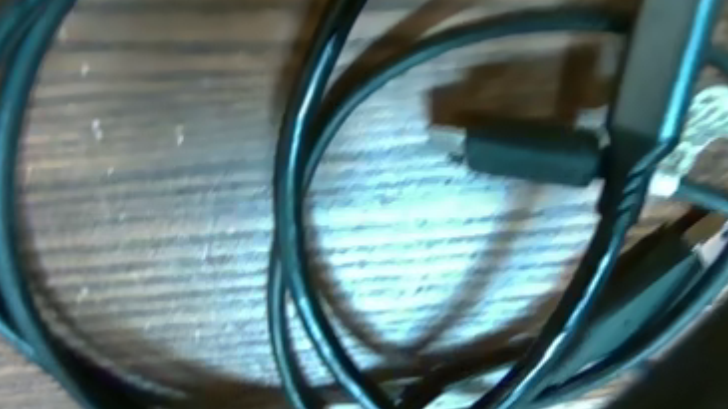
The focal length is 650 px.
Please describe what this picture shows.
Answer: The picture shows a blurry close-up of black cables and connectors lying in loops on a brown, wood-grained surface with a bright patch of reflected light.
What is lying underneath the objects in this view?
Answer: A wood-grained surface.
length the black plug seen at (517, 156) please
Answer in a sentence.
Answer: At full length, the black plug seen at (517, 156) measures close to 2.7 cm.
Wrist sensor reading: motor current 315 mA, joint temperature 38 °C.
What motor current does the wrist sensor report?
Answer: 315 mA
What's the camera's distance to the black plug seen at (517, 156)? Answer in a sentence.
Answer: The z-distance from the camera to the black plug seen at (517, 156) is 10.2 cm.
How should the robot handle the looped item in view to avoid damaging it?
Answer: Lift it gently without pulling sharply.
